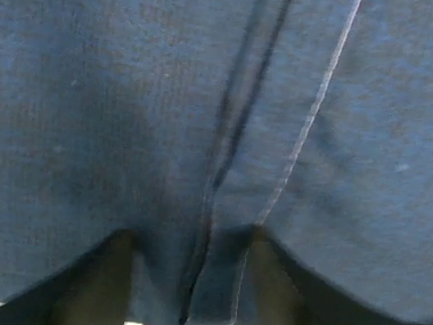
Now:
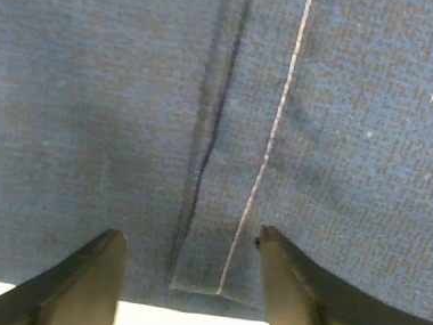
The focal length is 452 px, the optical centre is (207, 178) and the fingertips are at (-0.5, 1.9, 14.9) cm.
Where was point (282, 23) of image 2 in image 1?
[321, 35]
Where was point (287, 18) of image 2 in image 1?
[328, 31]
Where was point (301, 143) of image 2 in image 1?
[326, 169]
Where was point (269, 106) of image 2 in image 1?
[296, 127]
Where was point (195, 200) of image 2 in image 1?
[209, 223]
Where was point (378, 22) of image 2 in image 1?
[431, 44]
